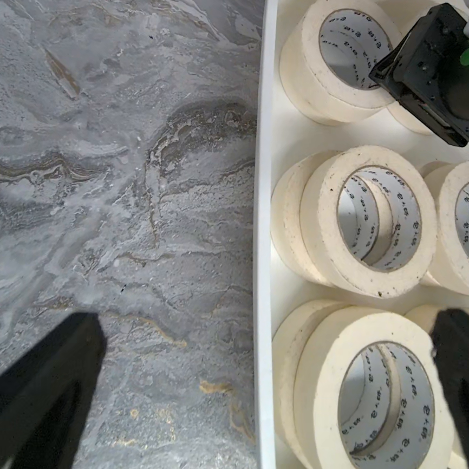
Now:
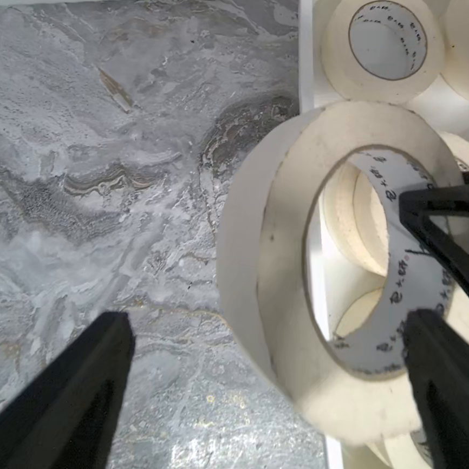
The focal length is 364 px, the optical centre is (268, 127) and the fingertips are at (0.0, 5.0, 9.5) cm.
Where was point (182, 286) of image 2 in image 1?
[115, 288]
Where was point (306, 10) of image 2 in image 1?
[271, 20]
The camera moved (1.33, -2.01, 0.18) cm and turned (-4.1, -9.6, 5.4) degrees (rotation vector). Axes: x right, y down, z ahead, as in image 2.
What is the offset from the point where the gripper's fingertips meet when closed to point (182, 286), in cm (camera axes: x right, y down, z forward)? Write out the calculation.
Same point in image 1: (115, 288)
Lens distortion: small
With the camera's turn undone = (115, 288) rotated by (4.1, 9.6, -5.4) degrees = (199, 261)
Shift in y = 261 - 286 = -25 px
Pixels from centre = 261 - 127 = 134 px
Depth = (focal length * move down - pixels from centre * move ahead) / shift = (364 * (-2.01) - 134 * 0.18) / (-25) = (-731.64 - 24.12) / (-25) = -755.76 / (-25) = 30.2 cm
Right of the camera: about -7.1 cm
Down from the camera: about 12.3 cm
Offset = (right, down, depth) - fingertips = (-7.1, 12.3, 30.2) - (0.0, 5.0, 9.5) = (-7.1, 7.3, 20.7) cm
Between the fingers? no
